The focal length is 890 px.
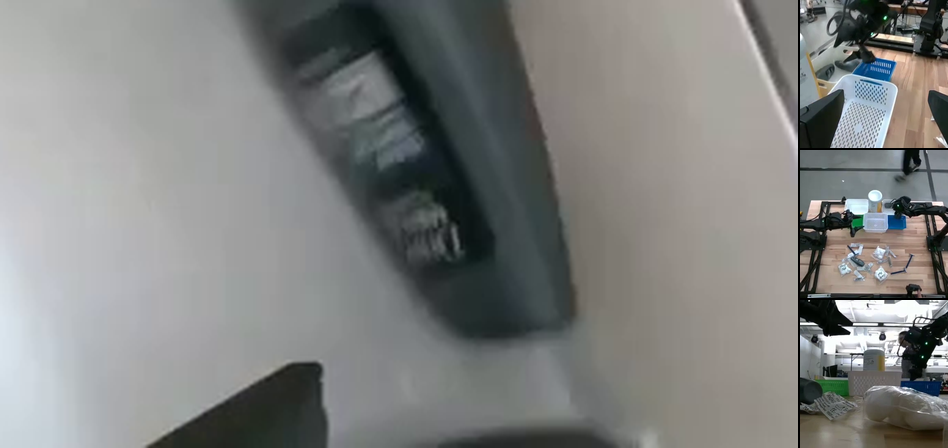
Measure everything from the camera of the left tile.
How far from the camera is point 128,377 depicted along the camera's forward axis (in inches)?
6.30

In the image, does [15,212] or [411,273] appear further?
[411,273]

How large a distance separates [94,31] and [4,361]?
0.061 metres

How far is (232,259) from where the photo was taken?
0.565ft

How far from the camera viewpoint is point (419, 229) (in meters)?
0.176

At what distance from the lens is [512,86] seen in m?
0.165

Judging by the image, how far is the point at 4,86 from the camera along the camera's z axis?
6.29 inches

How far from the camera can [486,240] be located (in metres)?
0.174

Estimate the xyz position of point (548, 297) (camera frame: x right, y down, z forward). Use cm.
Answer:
(3.1, 1.5, 17.9)

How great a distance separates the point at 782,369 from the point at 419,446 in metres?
0.074

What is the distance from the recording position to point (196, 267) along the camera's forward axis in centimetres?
16.9

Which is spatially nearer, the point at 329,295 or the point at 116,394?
the point at 116,394

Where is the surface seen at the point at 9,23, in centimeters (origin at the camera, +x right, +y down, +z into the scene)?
(-6.7, -3.5, 16.2)

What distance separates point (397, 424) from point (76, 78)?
8.9 centimetres

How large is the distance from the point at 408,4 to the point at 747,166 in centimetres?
6.7

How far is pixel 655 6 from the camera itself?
6.07 inches

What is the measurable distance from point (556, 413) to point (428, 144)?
7.2cm

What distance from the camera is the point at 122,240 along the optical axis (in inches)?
6.46

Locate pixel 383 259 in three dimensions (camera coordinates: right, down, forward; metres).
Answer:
(-0.003, 0.007, 0.185)

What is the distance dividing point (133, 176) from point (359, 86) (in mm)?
44
